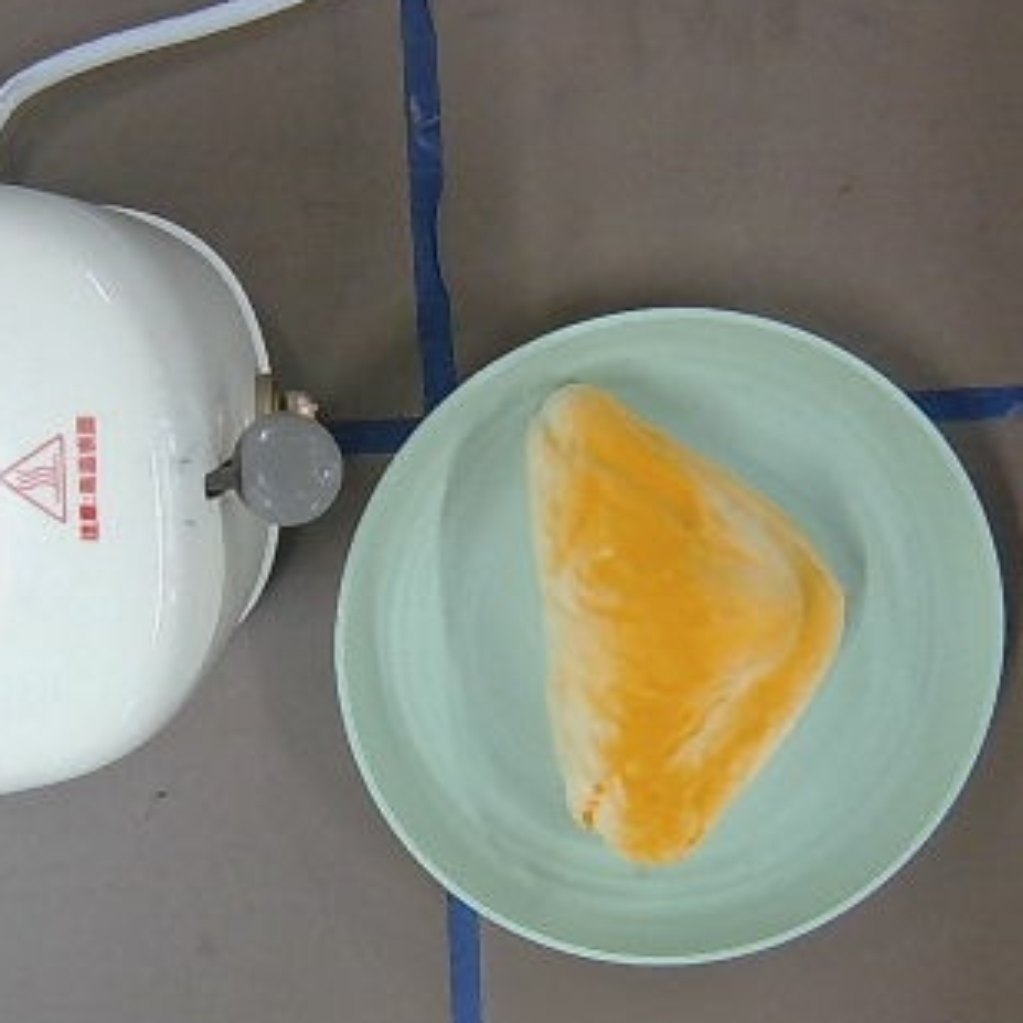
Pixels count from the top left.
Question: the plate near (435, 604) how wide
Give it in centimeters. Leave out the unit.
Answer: 20.0

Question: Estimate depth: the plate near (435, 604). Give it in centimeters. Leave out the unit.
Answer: 47.0

